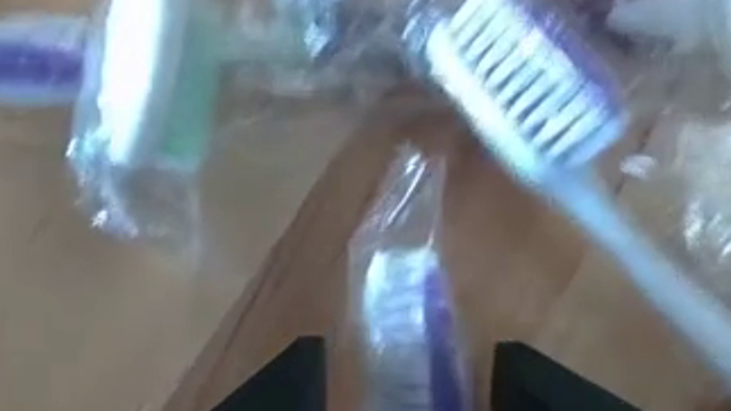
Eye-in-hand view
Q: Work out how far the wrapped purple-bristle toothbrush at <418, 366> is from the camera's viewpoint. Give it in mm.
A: 111 mm
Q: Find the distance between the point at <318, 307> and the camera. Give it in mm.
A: 120 mm
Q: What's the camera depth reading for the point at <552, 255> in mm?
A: 124 mm
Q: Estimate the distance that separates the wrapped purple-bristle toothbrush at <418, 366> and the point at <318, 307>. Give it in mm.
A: 20 mm
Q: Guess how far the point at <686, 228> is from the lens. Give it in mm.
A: 119 mm
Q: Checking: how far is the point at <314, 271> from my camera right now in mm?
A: 122 mm
